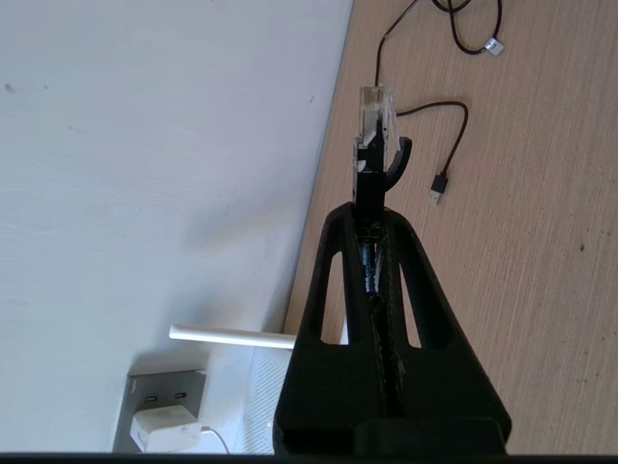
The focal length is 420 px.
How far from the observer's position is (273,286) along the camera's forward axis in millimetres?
543

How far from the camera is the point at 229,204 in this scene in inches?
19.09

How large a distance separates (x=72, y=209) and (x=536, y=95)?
43.4 centimetres

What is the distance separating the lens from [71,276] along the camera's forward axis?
394mm

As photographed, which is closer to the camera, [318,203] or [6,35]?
[6,35]

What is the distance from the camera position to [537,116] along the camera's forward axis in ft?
1.21

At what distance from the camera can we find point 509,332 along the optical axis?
1.175 ft

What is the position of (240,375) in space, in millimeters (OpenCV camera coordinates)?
(-86, 180, 528)

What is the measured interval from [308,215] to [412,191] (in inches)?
6.16

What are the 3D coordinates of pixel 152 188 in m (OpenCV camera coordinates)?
(-0.156, -0.044, 0.428)

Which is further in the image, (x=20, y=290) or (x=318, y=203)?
(x=318, y=203)

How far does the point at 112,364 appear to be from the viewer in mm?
428

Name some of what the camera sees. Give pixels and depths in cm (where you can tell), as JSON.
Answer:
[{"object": "white adapter", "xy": [166, 428], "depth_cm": 41.5}, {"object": "ethernet cable", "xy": [370, 168]}, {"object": "small plug", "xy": [438, 187], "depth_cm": 42.8}, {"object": "grey wall socket", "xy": [166, 387], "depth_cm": 45.2}]

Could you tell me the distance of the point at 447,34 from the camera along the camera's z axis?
458 millimetres

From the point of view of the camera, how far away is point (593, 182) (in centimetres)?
32.6

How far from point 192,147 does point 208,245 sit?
108 mm
